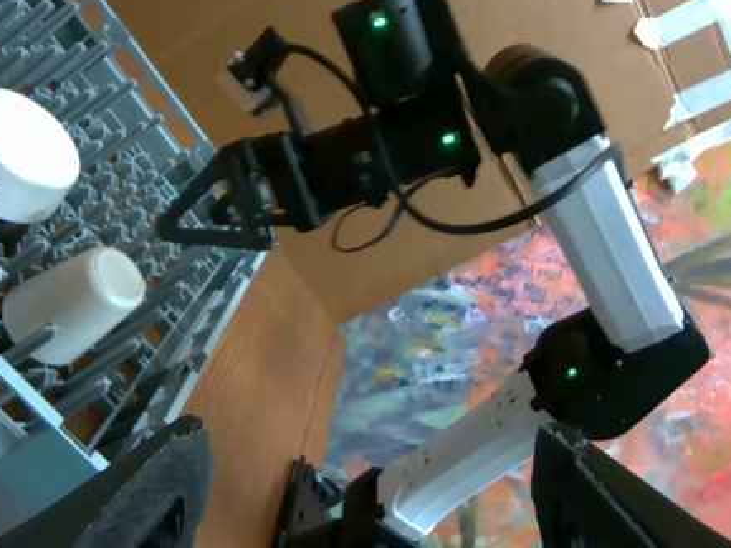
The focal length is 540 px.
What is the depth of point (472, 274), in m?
1.074
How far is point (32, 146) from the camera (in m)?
0.449
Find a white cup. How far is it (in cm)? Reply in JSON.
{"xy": [86, 292], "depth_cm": 40.4}
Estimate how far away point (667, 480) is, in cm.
122.8
